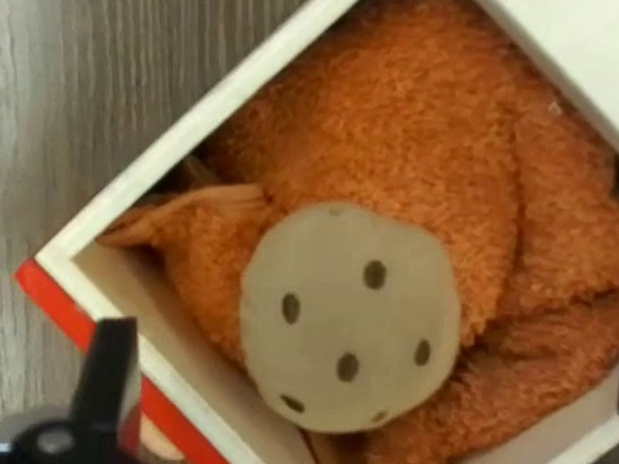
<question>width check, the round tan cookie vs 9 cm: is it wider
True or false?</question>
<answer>false</answer>
